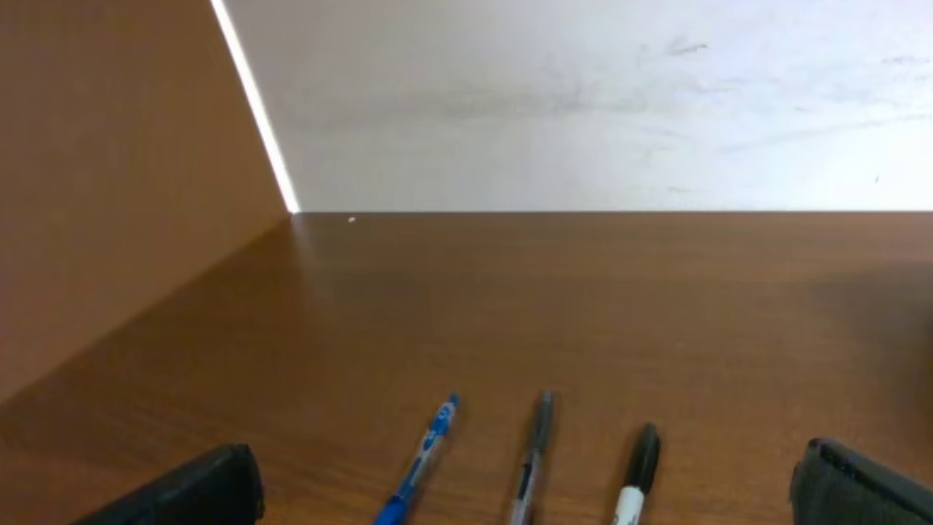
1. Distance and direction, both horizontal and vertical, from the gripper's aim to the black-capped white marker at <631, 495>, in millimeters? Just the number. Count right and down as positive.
49, 150
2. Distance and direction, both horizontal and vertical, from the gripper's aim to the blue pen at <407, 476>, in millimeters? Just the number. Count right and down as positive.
-74, 172
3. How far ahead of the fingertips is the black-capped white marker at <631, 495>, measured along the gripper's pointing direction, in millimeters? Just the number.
130
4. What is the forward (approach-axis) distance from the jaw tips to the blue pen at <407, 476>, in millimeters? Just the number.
163
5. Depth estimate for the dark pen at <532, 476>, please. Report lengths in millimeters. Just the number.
303
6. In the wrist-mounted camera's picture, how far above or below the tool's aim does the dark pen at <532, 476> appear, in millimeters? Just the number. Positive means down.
161
